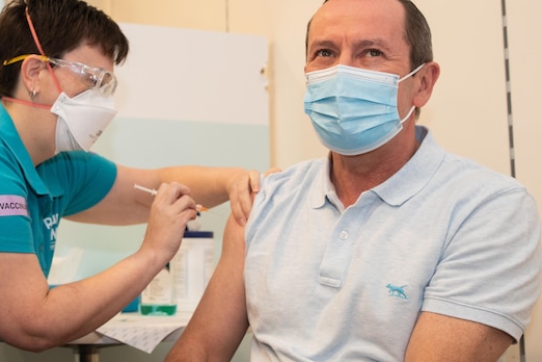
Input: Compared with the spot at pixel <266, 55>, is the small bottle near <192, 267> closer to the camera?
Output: yep
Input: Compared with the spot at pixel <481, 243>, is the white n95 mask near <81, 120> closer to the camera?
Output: nope
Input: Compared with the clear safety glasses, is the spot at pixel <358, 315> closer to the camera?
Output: yep
